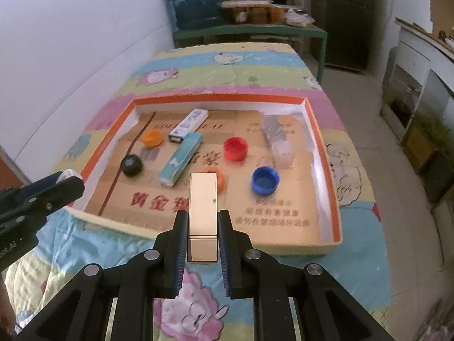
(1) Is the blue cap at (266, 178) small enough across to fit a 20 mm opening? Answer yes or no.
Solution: No.
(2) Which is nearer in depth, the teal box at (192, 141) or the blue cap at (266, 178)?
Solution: Between the blue cap at (266, 178) and the teal box at (192, 141), the nearer to the camera turns out to be the blue cap.
